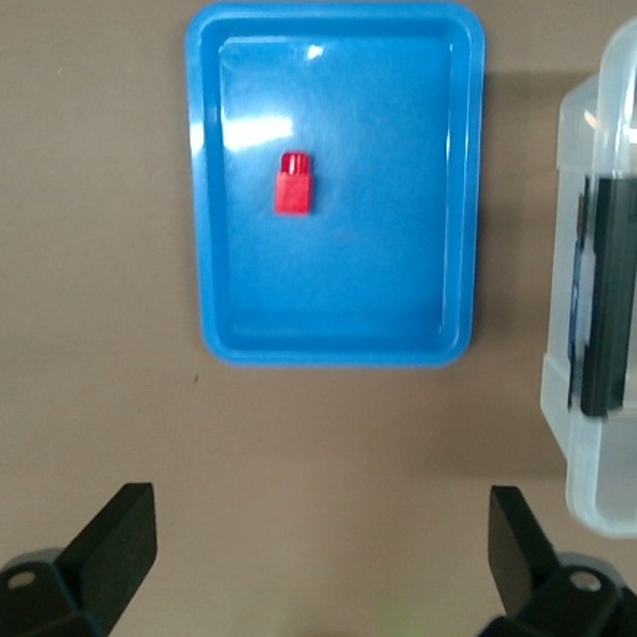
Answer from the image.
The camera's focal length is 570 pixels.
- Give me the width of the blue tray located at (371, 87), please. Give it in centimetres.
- 26.2 cm
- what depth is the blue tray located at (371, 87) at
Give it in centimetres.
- 52.6 cm
